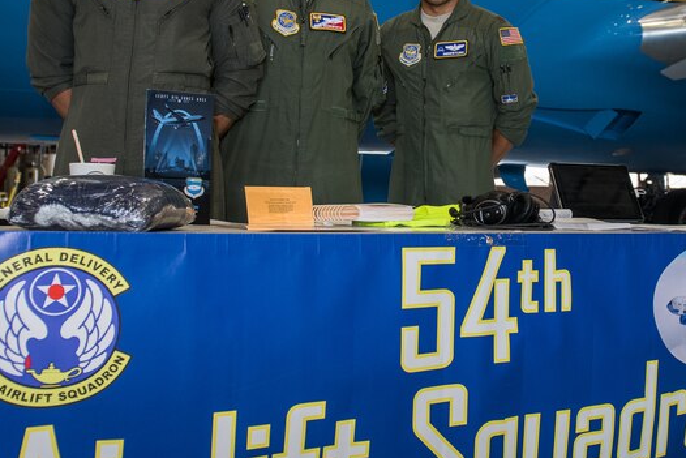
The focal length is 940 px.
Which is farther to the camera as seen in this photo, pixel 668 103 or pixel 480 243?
pixel 668 103

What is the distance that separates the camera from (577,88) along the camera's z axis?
5.74 metres

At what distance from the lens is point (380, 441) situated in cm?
169

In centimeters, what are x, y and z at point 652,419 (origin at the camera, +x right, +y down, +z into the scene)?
(68, 42, 204)

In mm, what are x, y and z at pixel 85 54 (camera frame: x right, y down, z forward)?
(-685, -473, 2586)

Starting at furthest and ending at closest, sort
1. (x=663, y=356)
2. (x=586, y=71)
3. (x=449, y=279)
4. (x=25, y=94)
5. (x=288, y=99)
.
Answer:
(x=586, y=71), (x=25, y=94), (x=288, y=99), (x=663, y=356), (x=449, y=279)

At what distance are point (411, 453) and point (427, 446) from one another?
36 millimetres

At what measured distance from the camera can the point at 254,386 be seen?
1.57 m

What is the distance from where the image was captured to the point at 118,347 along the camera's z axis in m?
1.46

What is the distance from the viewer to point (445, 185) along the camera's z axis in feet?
10.9

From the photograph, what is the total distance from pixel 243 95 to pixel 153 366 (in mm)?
1442

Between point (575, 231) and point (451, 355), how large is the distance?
400 mm

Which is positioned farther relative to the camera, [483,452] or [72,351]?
[483,452]

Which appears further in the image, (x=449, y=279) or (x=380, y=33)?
(x=380, y=33)

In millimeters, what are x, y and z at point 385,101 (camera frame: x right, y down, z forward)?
(166, -500, 3645)

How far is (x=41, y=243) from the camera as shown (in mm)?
1405

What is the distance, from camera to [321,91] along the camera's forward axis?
3.10 metres

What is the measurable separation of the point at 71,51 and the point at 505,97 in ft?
4.98

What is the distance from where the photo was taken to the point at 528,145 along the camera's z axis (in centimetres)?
659

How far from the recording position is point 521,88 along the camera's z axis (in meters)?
3.38

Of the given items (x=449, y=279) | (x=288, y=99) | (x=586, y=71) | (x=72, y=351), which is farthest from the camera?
(x=586, y=71)

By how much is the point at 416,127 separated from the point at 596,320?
5.33 ft

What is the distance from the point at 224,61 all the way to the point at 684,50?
11.9 feet
